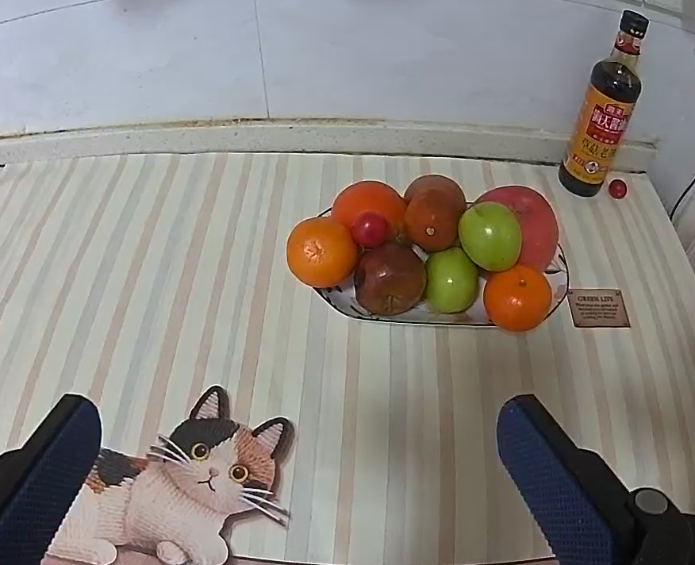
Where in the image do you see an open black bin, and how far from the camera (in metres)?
I can't find the open black bin in this picture.
